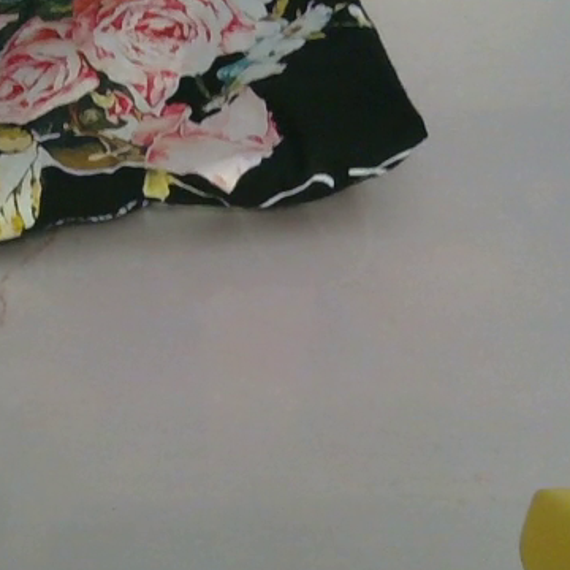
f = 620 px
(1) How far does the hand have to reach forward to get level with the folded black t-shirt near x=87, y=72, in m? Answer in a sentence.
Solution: Depth-wise, along the approach, the folded black t-shirt near x=87, y=72 lies in front of the fingers by 0.182 m.
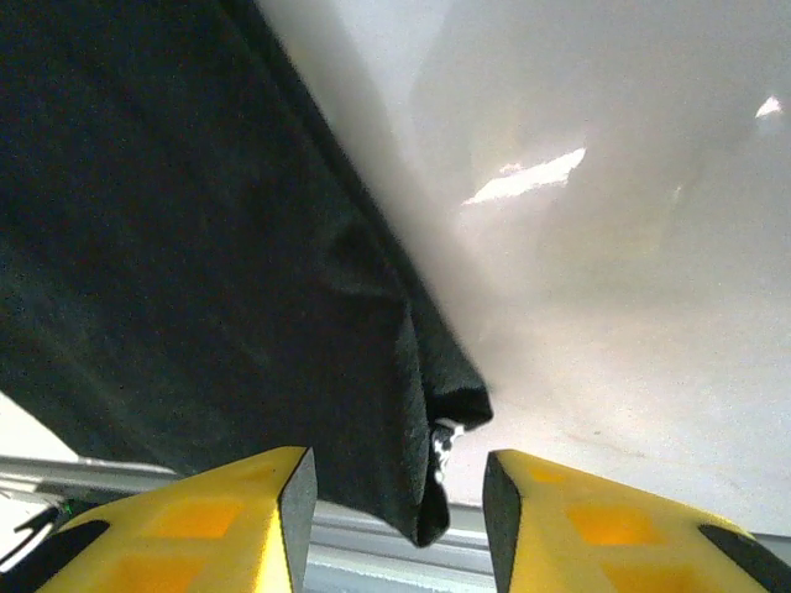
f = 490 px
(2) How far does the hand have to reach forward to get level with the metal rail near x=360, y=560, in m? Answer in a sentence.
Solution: Depth-wise, along the approach, the metal rail near x=360, y=560 lies in front of the fingers by 0.116 m.
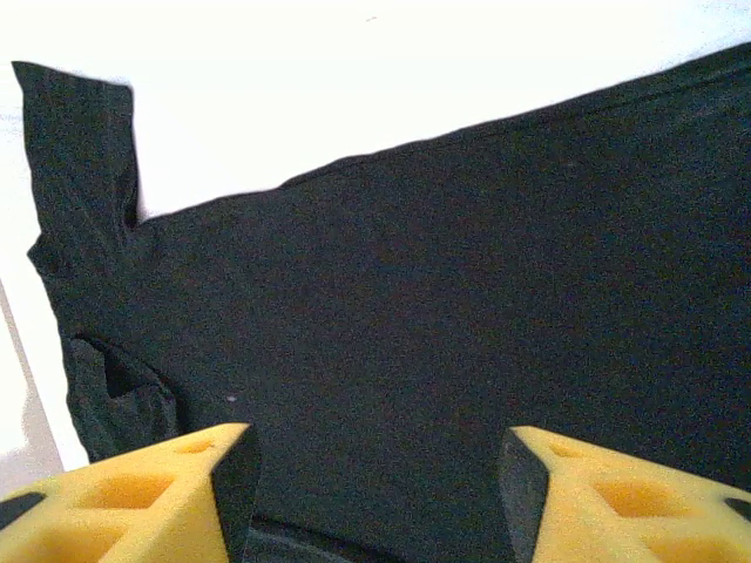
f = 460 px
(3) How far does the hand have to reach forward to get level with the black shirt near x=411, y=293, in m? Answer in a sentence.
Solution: Depth-wise, along the approach, the black shirt near x=411, y=293 lies in front of the fingers by 0.143 m.
